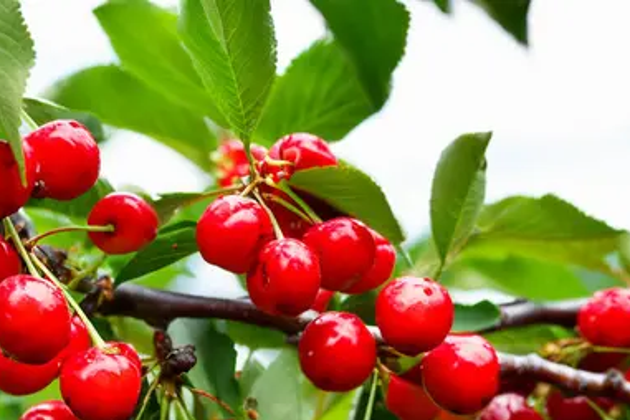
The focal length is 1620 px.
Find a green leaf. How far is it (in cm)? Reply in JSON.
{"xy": [138, 109], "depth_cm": 52.3}
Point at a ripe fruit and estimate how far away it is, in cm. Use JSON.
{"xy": [30, 318], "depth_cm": 34.0}
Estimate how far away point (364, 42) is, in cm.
31.3
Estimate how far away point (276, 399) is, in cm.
42.8
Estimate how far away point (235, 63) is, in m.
0.369
